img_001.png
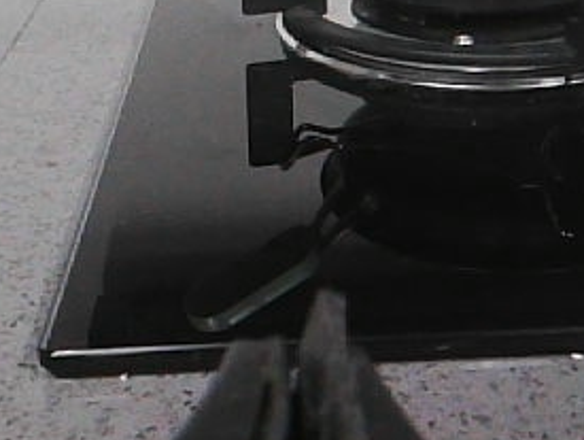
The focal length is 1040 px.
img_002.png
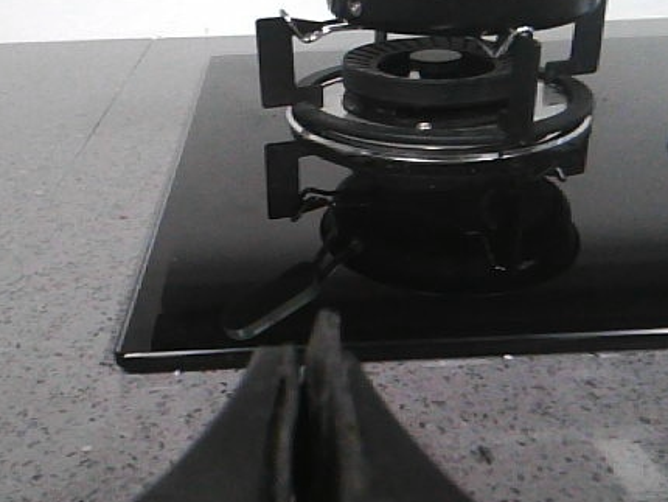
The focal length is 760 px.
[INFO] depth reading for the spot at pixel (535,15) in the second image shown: 37.4 centimetres
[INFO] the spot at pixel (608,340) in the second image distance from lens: 25.6 centimetres
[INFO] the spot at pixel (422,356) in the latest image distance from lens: 25.4 centimetres
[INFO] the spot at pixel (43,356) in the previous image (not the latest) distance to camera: 25.3 centimetres
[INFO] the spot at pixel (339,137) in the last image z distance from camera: 40.4 centimetres
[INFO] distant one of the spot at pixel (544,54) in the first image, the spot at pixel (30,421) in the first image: the spot at pixel (544,54) in the first image
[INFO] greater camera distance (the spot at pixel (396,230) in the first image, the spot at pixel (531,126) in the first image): the spot at pixel (531,126) in the first image
